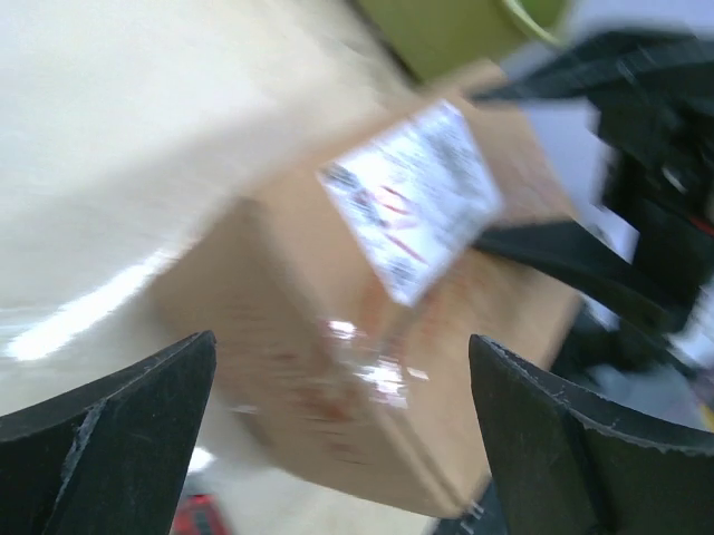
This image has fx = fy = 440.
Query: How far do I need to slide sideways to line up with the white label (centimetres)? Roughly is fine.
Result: Seen from the wrist camera, the white label is offset from the fingertips by 4cm to the right.
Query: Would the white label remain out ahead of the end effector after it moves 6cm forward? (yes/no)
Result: Yes.
